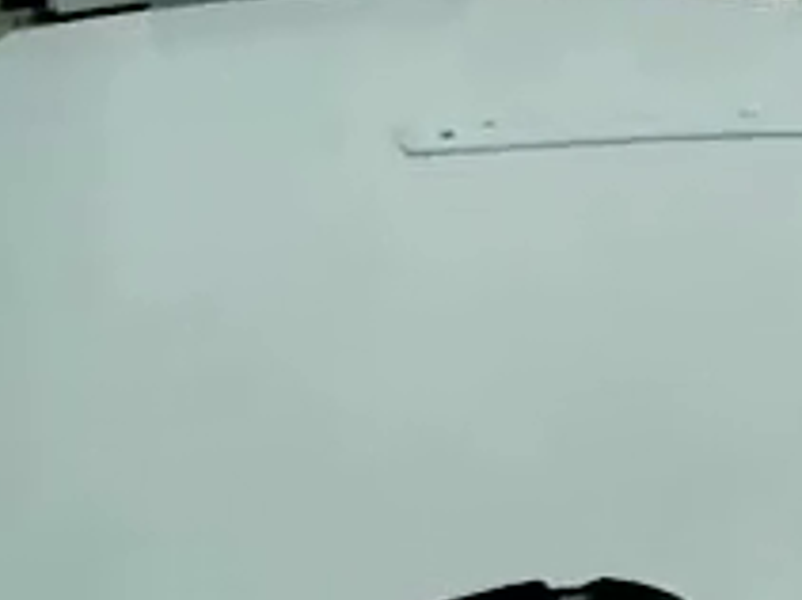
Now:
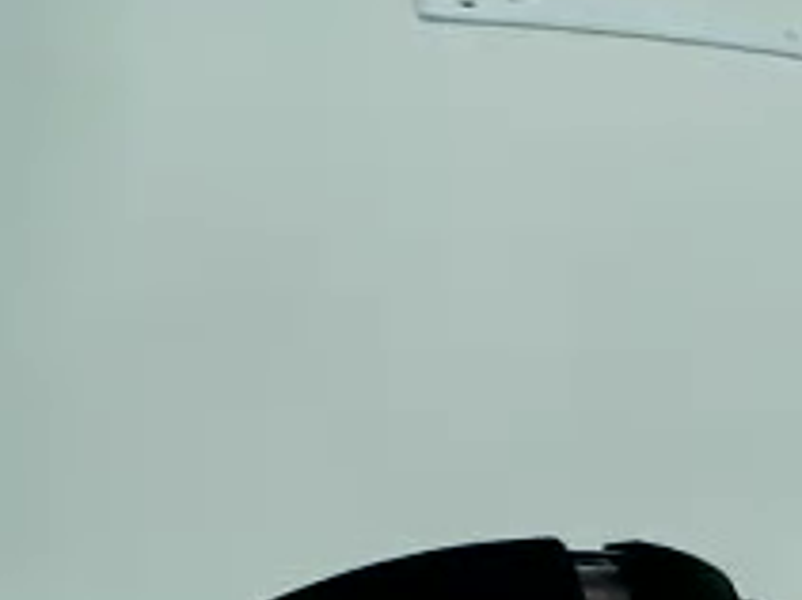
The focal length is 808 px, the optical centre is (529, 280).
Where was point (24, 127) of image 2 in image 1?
[57, 294]
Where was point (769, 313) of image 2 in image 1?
[750, 386]
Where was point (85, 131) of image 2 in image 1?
[114, 294]
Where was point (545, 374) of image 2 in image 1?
[551, 469]
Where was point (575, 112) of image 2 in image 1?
[557, 224]
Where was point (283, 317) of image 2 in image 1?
[317, 447]
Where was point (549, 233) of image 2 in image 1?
[543, 343]
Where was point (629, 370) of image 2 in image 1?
[625, 456]
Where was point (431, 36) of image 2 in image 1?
[415, 169]
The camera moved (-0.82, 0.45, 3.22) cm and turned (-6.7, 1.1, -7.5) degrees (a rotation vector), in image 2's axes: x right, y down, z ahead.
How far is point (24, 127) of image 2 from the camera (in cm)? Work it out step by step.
Match in image 1: (57, 294)
Lens distortion: too large to triangulate
Depth by eye: about 28.3 cm
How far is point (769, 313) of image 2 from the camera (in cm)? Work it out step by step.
Match in image 1: (750, 386)
Lens distortion: small
Corrected for the turn = (750, 386) rotated by (6.7, -1.1, 7.5) degrees = (722, 317)
Shift in x = 722 - 769 = -47 px
Pixels from centre = 722 - 529 = 193 px
Depth = (focal length * move right - pixels from centre * move ahead) / shift = (808 * (-0.82) - 193 * 3.22) / (-47) = (-662.56 - 621.46) / (-47) = -1284.02 / (-47) = 27.3 cm
